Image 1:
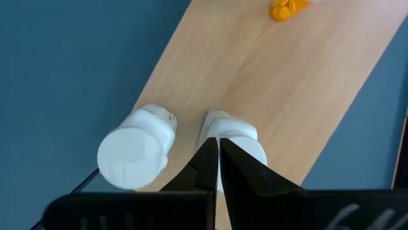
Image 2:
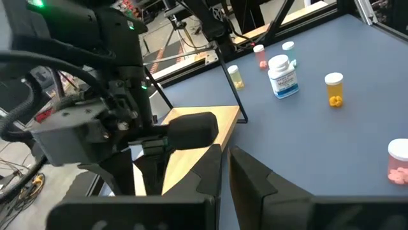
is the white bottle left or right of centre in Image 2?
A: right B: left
A: right

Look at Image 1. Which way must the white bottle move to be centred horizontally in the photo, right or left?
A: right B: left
A: right

